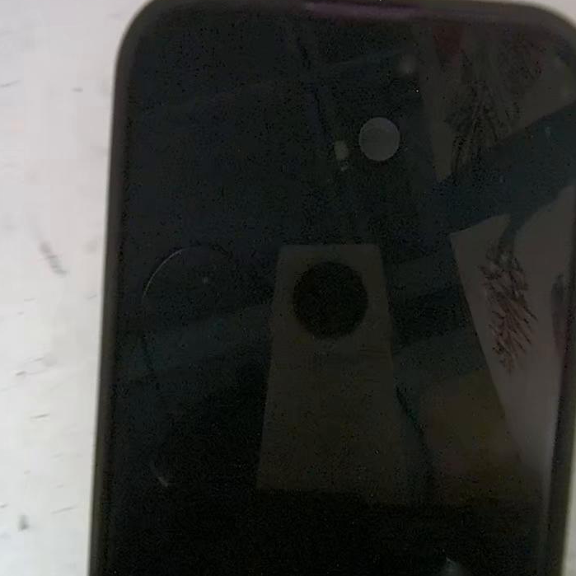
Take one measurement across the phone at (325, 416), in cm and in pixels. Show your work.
Actual size ≈ 7.5 cm
Endpoints: (99, 404), (574, 430)
Apparent size = √((574 − 99)² + (430 − 404)²) = 476 px
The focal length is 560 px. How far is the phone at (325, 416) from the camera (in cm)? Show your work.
Distance = focal length × actual size / apparent size = 560 × 7.5 / 476 = 8.8 cm
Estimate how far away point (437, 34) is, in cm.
8.5
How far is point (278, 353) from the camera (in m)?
0.087
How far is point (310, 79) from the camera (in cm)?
8.6
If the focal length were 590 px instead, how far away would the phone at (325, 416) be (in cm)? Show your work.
Distance = focal length × actual size / apparent size = 590 × 7.5 / 476 = 9.3 cm
